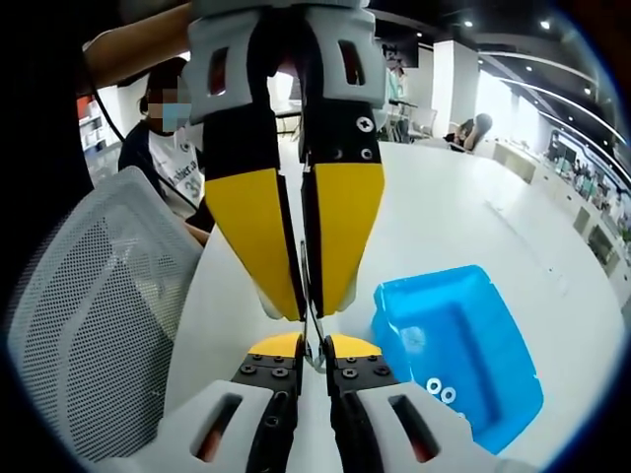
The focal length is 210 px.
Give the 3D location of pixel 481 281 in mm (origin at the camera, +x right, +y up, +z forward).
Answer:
(160, -39, 155)

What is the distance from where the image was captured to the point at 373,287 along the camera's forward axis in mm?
215

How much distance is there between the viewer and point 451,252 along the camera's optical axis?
0.25 m

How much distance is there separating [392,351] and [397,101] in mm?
2014

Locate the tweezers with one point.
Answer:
(312, 325)

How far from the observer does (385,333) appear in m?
0.14

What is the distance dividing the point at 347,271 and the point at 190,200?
0.81m

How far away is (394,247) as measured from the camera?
261mm

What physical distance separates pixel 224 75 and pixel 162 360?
0.26 meters

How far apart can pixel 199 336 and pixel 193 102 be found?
0.20 meters

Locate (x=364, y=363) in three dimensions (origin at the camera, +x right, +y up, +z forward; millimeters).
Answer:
(20, -51, 75)

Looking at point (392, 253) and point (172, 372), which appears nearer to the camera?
point (172, 372)

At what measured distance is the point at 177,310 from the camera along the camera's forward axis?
0.20 metres

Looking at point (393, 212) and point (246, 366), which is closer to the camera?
point (246, 366)

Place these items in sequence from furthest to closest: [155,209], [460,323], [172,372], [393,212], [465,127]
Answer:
[465,127]
[393,212]
[155,209]
[460,323]
[172,372]

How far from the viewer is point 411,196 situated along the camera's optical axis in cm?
37.0

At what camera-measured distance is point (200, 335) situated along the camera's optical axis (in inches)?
6.60

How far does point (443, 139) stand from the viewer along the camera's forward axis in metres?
1.79
